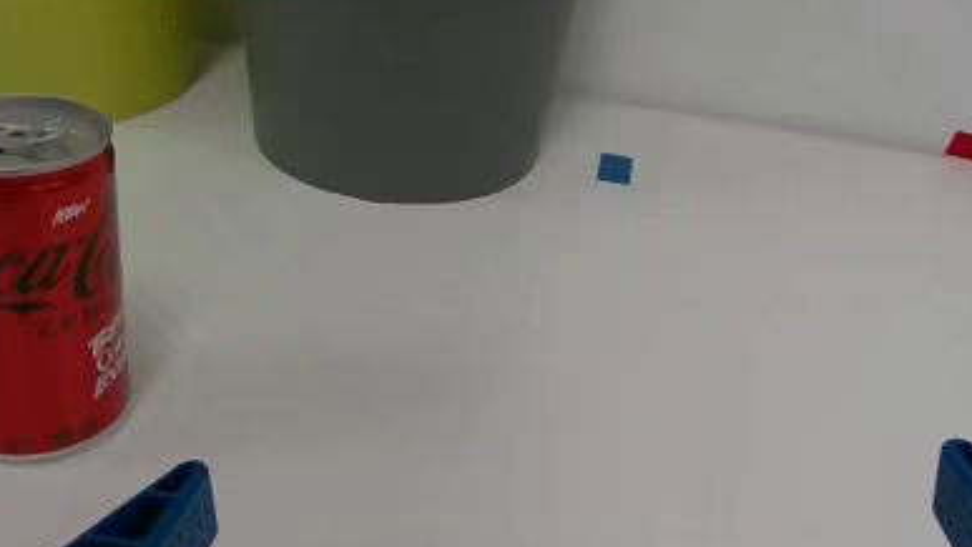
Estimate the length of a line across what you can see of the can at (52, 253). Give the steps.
Real size ~ 10.9 cm
Edge pixels: (52, 99), (52, 452)
Size in the image = 452 - 99 = 353 px
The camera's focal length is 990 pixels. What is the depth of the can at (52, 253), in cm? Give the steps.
Depth = focal length * real size / size in the image = 990 * 10.9 / 353 = 30.6 cm
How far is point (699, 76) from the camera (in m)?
0.66
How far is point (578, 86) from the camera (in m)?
0.67
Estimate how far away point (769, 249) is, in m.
0.51
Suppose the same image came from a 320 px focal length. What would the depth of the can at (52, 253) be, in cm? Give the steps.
Depth = focal length * real size / size in the image = 320 * 10.9 / 353 = 9.9 cm
